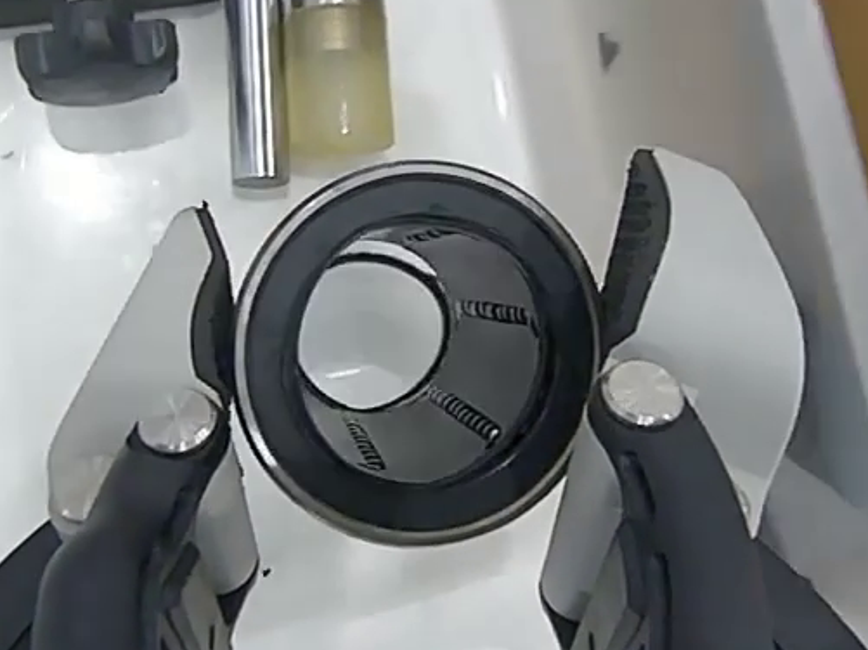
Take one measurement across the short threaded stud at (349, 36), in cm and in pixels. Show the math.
True size ≈ 2.4 cm
Edge pixels: (285, 40), (385, 34)
Apparent size = √((385 - 285)² + (40 - 34)²) = 100 px
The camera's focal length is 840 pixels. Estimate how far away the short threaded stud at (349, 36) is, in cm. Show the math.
Distance = focal length · true size / apparent size = 840 · 2.4 / 100 = 20.2 cm
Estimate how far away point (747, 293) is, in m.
0.104
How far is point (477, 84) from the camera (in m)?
0.219
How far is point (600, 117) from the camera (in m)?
0.187
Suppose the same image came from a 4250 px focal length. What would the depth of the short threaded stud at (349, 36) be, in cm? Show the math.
Distance = focal length · true size / apparent size = 4250 · 2.4 / 100 = 102.0 cm
